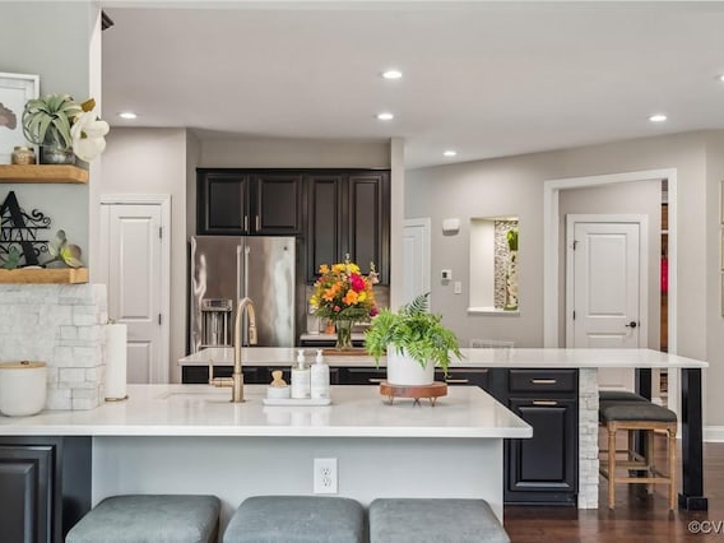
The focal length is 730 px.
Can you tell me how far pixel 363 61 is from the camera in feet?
14.2

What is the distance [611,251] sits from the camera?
7.95 metres

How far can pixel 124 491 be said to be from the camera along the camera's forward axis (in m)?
2.52

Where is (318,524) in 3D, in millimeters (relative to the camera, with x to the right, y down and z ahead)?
(-131, 752, 2179)

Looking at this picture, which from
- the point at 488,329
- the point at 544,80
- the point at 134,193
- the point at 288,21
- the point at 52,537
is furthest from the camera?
the point at 488,329

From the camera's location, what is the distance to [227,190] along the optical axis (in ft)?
21.6

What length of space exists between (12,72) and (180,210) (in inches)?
146

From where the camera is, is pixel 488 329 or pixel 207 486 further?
pixel 488 329

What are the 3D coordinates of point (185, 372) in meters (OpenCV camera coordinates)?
(-1.02, 0.59, 4.24)

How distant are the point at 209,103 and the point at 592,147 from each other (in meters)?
3.75

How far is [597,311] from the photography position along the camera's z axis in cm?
789

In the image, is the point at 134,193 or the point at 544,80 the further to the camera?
the point at 134,193

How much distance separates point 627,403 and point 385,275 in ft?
8.76

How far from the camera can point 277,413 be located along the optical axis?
250cm

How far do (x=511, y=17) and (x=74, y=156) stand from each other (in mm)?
2184

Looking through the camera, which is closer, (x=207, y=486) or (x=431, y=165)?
(x=207, y=486)

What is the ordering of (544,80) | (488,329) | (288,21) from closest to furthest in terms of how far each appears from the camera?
(288,21) → (544,80) → (488,329)

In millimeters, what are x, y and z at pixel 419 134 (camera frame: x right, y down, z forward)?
(517, -1223, 6548)

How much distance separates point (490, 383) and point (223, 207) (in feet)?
10.8

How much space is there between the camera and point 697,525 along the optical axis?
13.1 ft

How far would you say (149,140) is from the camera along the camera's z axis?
6325mm

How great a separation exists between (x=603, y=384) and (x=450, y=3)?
21.1 ft

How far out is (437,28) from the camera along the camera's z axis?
3762mm
